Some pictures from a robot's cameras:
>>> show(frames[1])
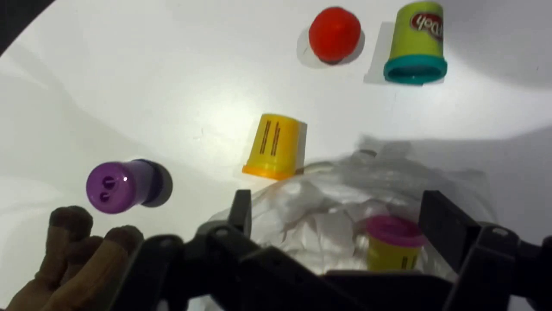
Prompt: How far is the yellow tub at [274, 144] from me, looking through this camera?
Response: 273 mm or so.

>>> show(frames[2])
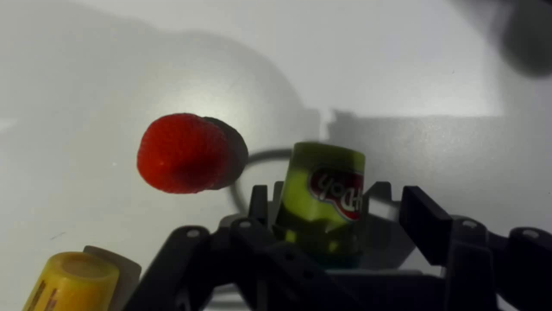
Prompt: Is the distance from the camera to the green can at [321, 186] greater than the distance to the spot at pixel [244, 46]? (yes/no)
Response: no

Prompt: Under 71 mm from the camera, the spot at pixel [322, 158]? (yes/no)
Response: no

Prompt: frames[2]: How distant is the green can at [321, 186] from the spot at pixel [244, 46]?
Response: I get 96 mm.

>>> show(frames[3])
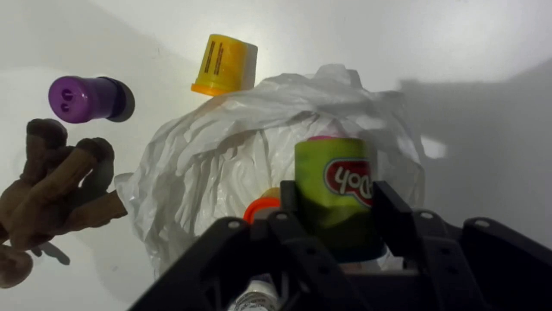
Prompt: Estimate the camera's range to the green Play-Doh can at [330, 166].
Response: Looks like 153 mm.

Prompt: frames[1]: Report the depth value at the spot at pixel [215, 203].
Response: 324 mm.

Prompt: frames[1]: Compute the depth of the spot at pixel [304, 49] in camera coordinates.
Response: 308 mm or so.

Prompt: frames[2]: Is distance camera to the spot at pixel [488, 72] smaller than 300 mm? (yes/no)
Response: yes

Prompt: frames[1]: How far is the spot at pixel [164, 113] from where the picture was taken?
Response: I'd say 325 mm.

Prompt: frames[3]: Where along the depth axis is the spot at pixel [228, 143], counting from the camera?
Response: Looks like 328 mm.

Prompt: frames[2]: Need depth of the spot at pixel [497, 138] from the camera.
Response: About 179 mm.

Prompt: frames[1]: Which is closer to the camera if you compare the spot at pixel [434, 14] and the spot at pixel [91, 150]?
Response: The spot at pixel [434, 14] is in front.

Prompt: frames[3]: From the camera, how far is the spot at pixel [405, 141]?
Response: The camera is 254 mm from the spot at pixel [405, 141].

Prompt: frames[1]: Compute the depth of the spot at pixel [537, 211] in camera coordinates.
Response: Roughly 296 mm.

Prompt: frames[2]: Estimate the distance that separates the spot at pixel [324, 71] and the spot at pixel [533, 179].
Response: It's about 133 mm.

